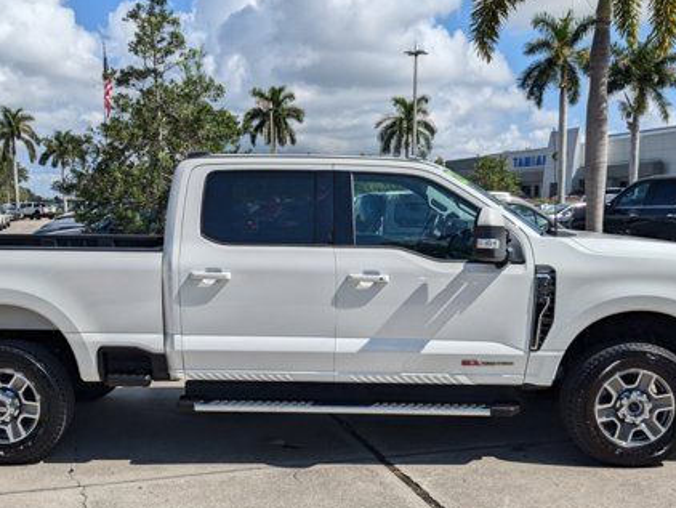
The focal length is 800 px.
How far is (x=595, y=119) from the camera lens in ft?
50.2

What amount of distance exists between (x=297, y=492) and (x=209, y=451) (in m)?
1.00

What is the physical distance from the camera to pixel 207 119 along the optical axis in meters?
12.4

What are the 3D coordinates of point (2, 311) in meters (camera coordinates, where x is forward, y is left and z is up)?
(4.93, 2.13, -0.36)

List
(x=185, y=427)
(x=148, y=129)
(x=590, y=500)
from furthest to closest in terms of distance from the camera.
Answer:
1. (x=148, y=129)
2. (x=185, y=427)
3. (x=590, y=500)

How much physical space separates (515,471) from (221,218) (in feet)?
7.97

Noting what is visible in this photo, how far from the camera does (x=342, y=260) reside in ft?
16.1

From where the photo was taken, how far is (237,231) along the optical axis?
196 inches

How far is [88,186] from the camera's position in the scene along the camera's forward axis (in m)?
12.2

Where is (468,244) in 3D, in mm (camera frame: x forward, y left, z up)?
(4998, -798, 56)

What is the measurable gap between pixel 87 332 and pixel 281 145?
6657 centimetres

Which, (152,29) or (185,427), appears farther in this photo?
(152,29)

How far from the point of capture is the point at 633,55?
132 feet

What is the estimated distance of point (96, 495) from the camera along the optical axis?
4518 millimetres

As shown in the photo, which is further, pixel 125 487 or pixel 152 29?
pixel 152 29

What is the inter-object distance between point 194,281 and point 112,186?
24.9 feet

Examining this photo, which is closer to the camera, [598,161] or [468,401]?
[468,401]

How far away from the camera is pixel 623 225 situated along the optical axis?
13907 mm

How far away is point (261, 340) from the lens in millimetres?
4913

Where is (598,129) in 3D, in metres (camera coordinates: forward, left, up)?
(15.31, -4.79, 2.29)

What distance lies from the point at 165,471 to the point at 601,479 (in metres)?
2.69

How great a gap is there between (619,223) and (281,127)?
55.7 m

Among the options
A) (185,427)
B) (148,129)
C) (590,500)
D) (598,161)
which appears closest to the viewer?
(590,500)
